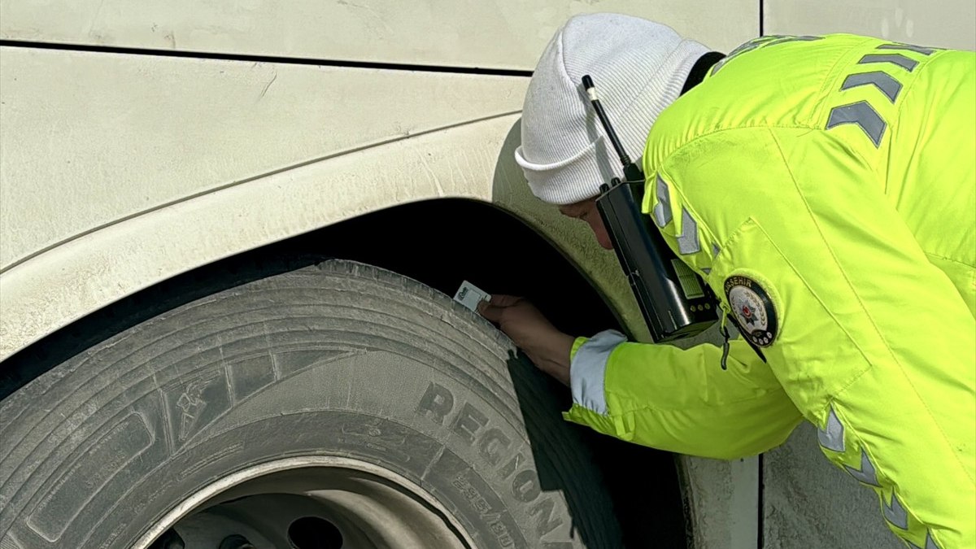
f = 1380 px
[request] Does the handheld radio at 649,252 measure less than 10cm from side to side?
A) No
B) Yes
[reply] B
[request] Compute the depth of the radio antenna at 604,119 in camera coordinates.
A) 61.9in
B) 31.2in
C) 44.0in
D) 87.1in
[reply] A
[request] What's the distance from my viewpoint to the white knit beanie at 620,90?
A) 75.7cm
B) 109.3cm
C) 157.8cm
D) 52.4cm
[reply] C
